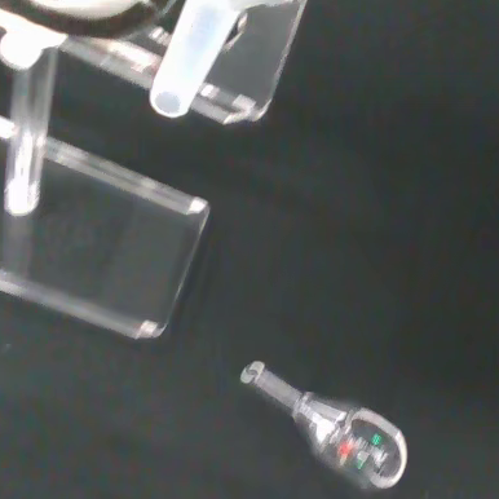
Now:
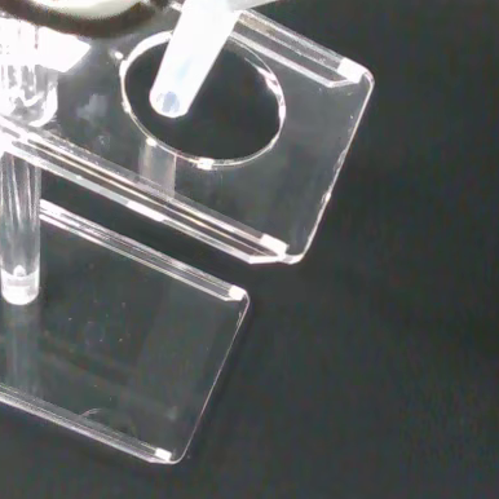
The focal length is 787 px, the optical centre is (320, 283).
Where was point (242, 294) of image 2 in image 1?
[201, 207]
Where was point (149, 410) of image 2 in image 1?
[131, 296]
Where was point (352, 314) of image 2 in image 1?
[292, 224]
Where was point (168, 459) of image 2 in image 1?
[151, 334]
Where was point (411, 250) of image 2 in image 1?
[338, 173]
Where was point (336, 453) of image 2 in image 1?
[286, 328]
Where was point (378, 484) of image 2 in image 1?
[320, 351]
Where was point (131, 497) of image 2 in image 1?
[122, 361]
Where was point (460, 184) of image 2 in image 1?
[376, 122]
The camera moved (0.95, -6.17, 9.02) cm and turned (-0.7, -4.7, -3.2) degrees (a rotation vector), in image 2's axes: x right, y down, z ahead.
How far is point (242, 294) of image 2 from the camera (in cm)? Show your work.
Match in image 1: (201, 207)
Lens distortion: small
Corrected for the turn = (201, 207) rotated by (0.7, 4.7, 3.2) degrees = (271, 193)
Parallax in y = 193 - 294 = -101 px
Pixels from centre = 193 - 283 = -90 px
Depth = (focal length * move down - pixels from centre * move ahead) / parallax = (787 * (-6.17) - (-90) * 9.02) / (-101) = (-4855.79 - (-811.8)) / (-101) = -4043.99 / (-101) = 40.0 cm
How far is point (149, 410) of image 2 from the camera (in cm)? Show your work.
Match in image 1: (131, 296)
Lens distortion: small
Corrected for the turn = (131, 296) rotated by (0.7, 4.7, 3.2) degrees = (198, 278)
Parallax in y = 278 - 410 = -132 px
Pixels from centre = 278 - 283 = -5 px
Depth = (focal length * move down - pixels from centre * move ahead) / parallax = (787 * (-6.17) - (-5) * 9.02) / (-132) = (-4855.79 - (-45.1)) / (-132) = -4810.69 / (-132) = 36.4 cm
